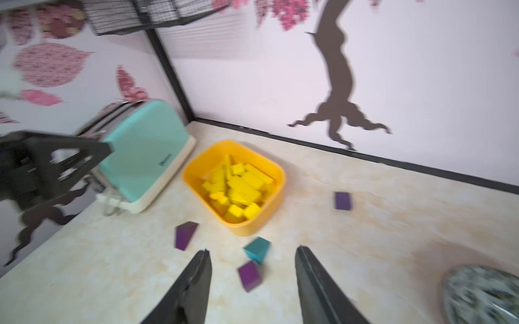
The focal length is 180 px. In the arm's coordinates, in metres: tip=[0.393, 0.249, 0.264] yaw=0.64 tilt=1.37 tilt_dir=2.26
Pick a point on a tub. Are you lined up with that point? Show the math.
Tub: at (248, 228)
Where the gripper would land if lowered vertically: below the image
Error right in the image ≈ -0.053 m
Error up in the image ≈ 0.140 m
Image right, in the arm's axes = (cos(yaw), sin(yaw)) = (cos(0.64), sin(0.64)) = (0.802, 0.597)
Image up, in the arm's axes = (-sin(yaw), cos(yaw)) = (-0.597, 0.802)
Move = error right · image right + error up · image up = -0.053 · (0.802, 0.597) + 0.140 · (-0.597, 0.802) = (-0.126, 0.081) m
Target = tip + move = (0.393, 0.249) + (-0.126, 0.081) = (0.267, 0.330) m
Distance to move = √((-0.126)² + 0.081²) = 0.150 m
Lined up (within 0.02 m)? 0.150 ≥ 0.02, so no
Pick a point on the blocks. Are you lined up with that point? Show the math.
Blocks: at (238, 187)
Where the gripper would land if lowered vertically: below the image
Error right in the image ≈ -0.083 m
Error up in the image ≈ 0.249 m
Image right, in the arm's axes = (cos(yaw), sin(yaw)) = (cos(0.64), sin(0.64)) = (0.802, 0.597)
Image up, in the arm's axes = (-sin(yaw), cos(yaw)) = (-0.597, 0.802)
Move = error right · image right + error up · image up = -0.083 · (0.802, 0.597) + 0.249 · (-0.597, 0.802) = (-0.215, 0.150) m
Target = tip + move = (0.393, 0.249) + (-0.215, 0.150) = (0.178, 0.399) m
Distance to move = √((-0.215)² + 0.150²) = 0.262 m
Lined up (within 0.02 m)? 0.262 ≥ 0.02, so no
